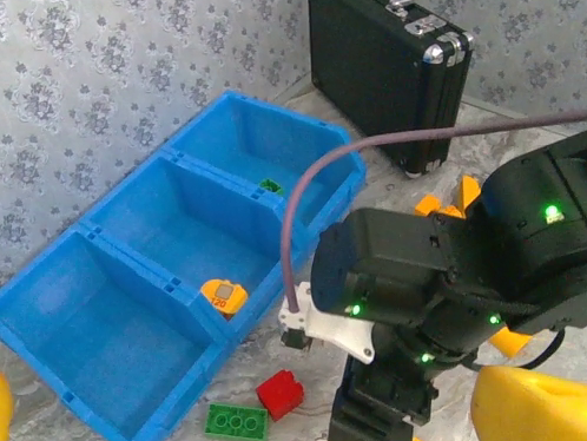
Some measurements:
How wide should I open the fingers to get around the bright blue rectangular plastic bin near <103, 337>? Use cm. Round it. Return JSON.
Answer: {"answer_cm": 25}
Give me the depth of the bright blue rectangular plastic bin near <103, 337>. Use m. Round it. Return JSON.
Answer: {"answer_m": 0.59}
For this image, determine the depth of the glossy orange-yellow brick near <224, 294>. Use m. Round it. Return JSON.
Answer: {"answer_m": 0.57}
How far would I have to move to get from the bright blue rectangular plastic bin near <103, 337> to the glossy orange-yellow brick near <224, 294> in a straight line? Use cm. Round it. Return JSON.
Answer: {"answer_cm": 17}
